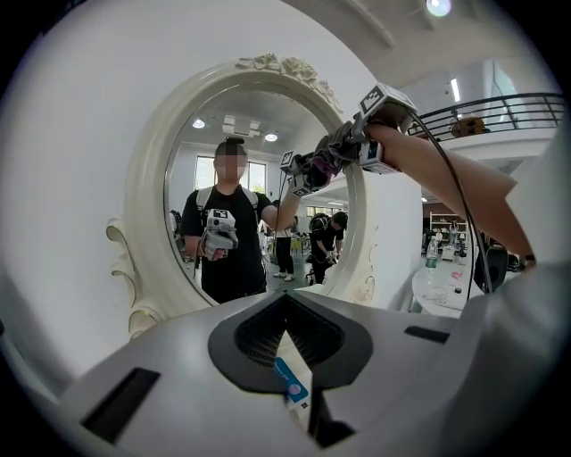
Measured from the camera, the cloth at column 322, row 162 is 13.6 inches away.
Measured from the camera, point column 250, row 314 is 2.7 inches away.
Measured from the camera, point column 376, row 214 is 14.8 inches away.
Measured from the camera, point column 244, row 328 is 2.4 inches away.
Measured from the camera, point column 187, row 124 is 6.6 inches away.
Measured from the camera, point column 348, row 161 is 11.9 inches away.
